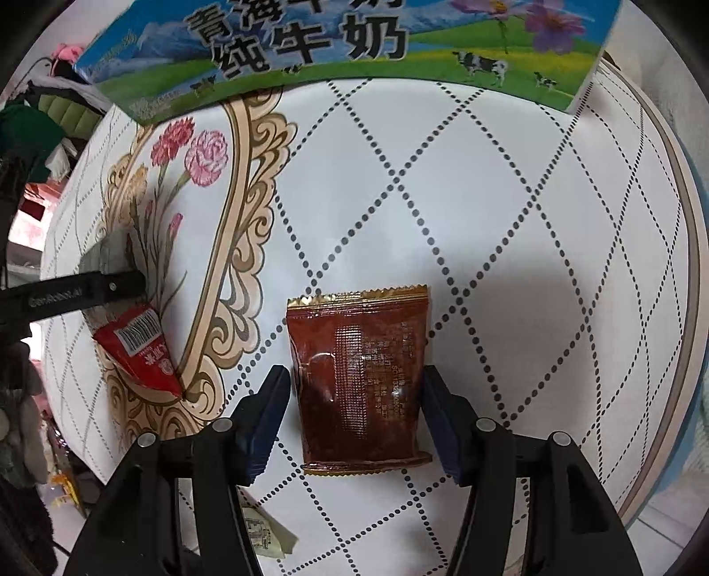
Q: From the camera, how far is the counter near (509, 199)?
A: Roughly 10.0 centimeters
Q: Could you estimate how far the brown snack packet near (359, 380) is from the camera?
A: Roughly 9.4 centimeters
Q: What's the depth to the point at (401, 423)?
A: Roughly 9.2 centimeters
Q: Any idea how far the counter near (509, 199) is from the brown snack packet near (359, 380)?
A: Roughly 9.6 centimeters
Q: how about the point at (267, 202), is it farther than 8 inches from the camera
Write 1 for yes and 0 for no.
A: 0
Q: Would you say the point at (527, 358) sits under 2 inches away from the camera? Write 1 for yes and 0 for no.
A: 0
